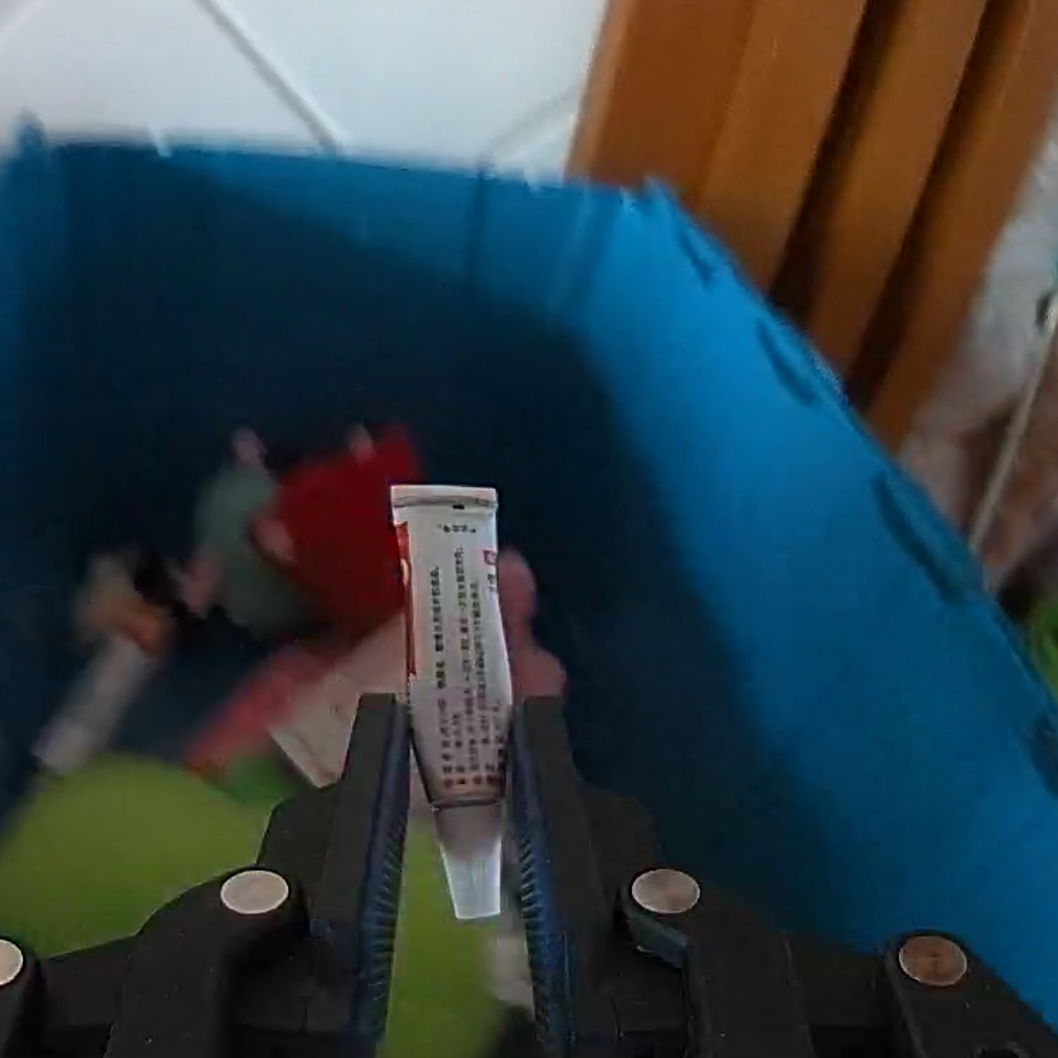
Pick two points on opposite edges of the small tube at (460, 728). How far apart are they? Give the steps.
True span: about 6.8 cm
Edge pixels: (443, 487), (475, 918)
Apparent span = sqrt((475 - 443)^2 + (918 - 487)^2) = 432 px
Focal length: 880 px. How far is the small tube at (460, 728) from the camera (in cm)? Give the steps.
Distance from the camera = focal length * true span / apparent span = 880 * 6.8 / 432 = 13.9 cm
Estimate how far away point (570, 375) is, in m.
0.585
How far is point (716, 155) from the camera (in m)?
0.739
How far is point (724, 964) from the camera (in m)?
0.058
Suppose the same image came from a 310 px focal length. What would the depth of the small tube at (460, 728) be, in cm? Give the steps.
Distance from the camera = focal length * true span / apparent span = 310 * 6.8 / 432 = 4.9 cm
